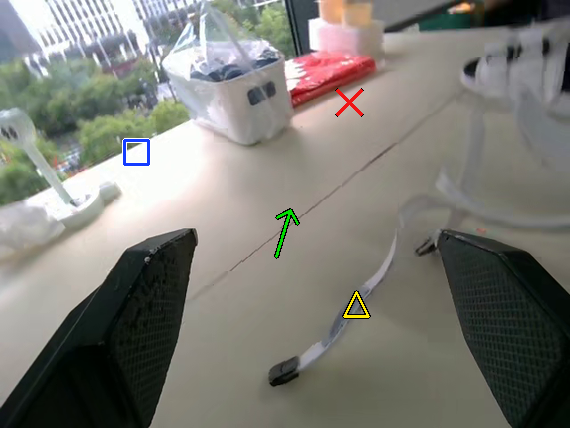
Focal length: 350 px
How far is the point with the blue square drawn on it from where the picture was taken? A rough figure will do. about 550 mm
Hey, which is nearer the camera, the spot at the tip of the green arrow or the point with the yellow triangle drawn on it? the point with the yellow triangle drawn on it
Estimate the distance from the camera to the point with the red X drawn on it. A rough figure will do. about 501 mm
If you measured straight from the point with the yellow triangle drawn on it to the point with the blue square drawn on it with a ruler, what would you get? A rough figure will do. about 467 mm
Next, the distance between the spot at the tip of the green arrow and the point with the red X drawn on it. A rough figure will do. about 267 mm
